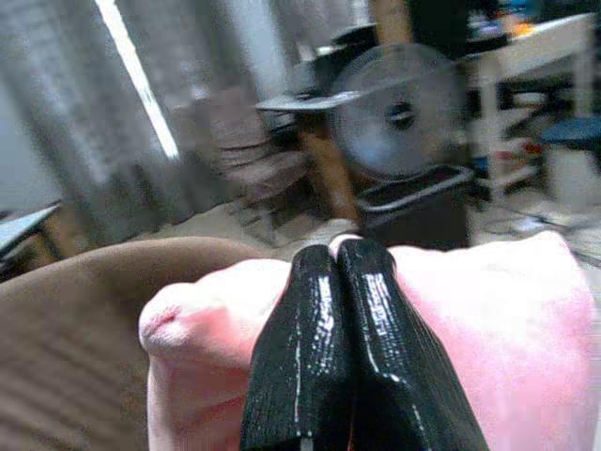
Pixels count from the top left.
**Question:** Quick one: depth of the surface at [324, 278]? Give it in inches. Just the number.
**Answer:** 3.0

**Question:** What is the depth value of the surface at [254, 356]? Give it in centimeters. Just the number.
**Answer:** 6.7

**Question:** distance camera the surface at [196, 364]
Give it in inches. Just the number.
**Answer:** 3.8

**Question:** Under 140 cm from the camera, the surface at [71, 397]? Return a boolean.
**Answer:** true

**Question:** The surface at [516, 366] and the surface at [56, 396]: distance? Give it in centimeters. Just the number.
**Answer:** 67.2

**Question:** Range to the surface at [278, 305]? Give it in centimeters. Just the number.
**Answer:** 7.4

